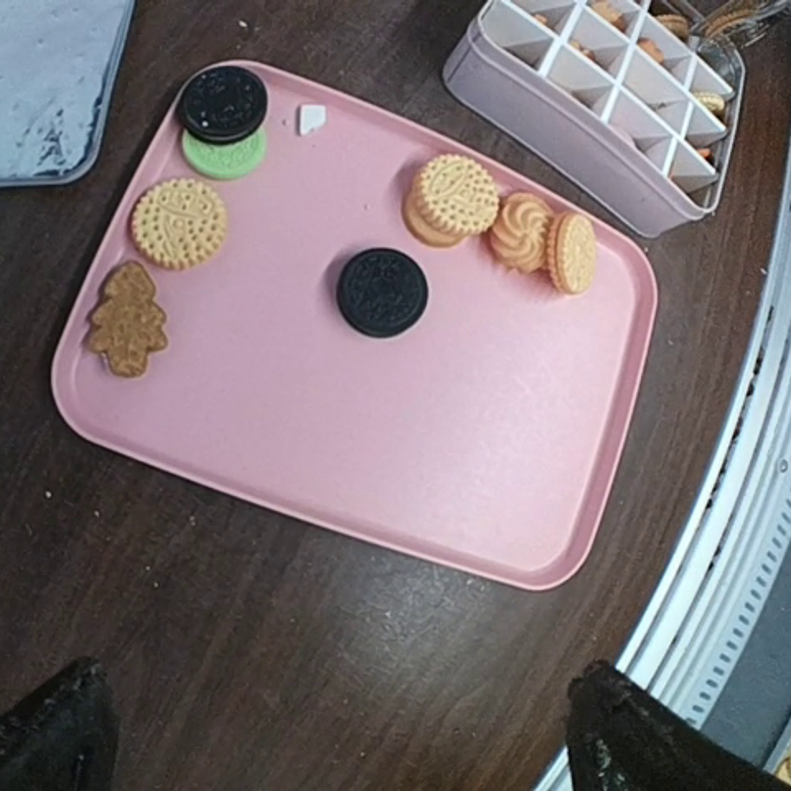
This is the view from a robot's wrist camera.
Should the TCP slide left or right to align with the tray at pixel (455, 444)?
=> I'd say right.
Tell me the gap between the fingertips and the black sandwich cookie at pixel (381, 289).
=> Distance is 21.3 centimeters.
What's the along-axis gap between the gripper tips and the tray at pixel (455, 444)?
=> Still 19.5 centimeters.
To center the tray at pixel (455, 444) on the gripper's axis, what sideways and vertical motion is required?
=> Move 6.0 centimeters to the right and 4.8 centimeters down.
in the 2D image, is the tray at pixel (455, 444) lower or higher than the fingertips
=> In the 2D image, the tray at pixel (455, 444) appears higher than the fingertips.
